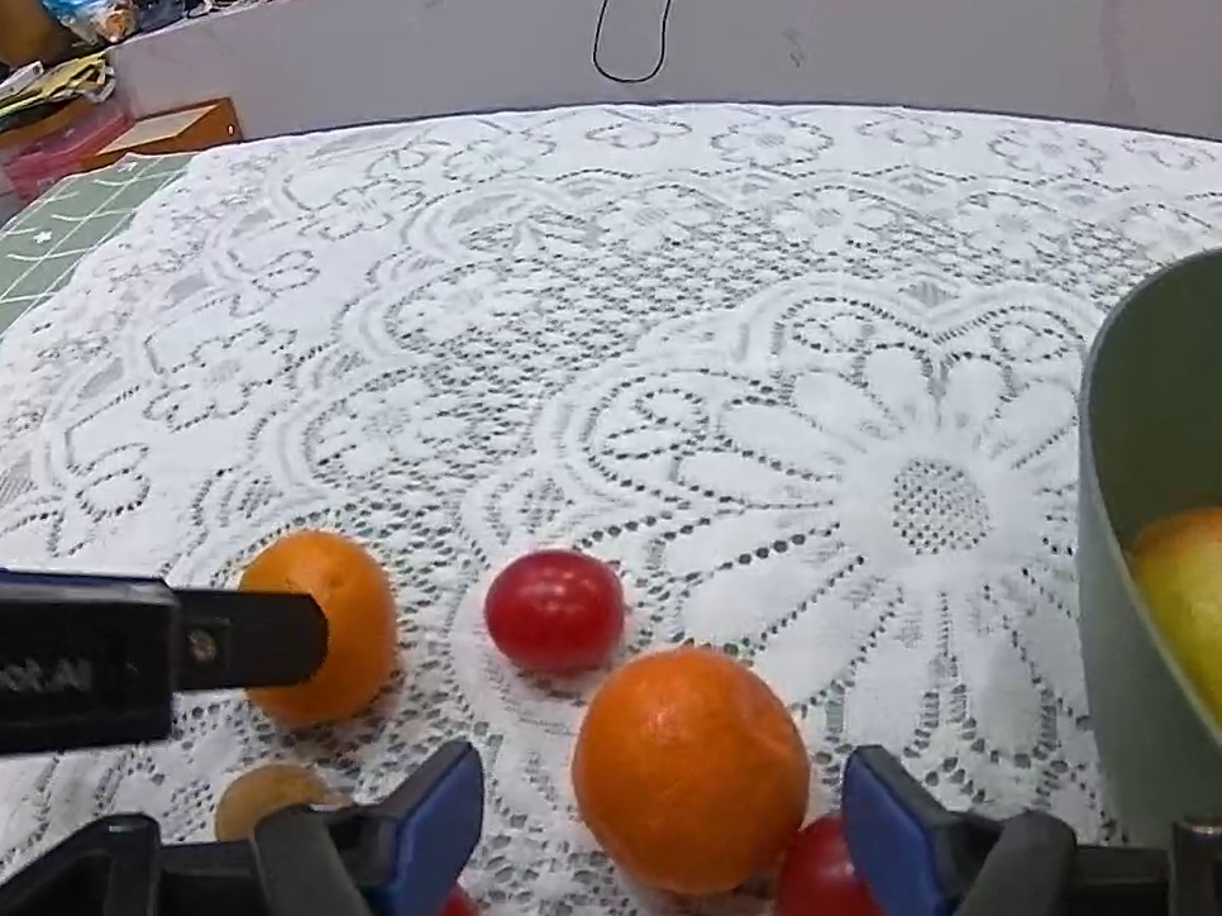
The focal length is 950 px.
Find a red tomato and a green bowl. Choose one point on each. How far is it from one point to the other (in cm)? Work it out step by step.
Red tomato: pixel (554, 604), depth: about 21.6 cm
Green bowl: pixel (1208, 410), depth: about 20.0 cm
Gap across the image: about 16.2 cm
Depth gap = 21.6 - 20.0 = 1.6 cm
Straight-line distance = sqrt(gap across the image^2 + depth gap^2) = sqrt(16.2^2 + 1.6^2) = 16.3 cm
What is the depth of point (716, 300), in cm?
34.1
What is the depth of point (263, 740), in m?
0.22
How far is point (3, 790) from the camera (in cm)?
21.3
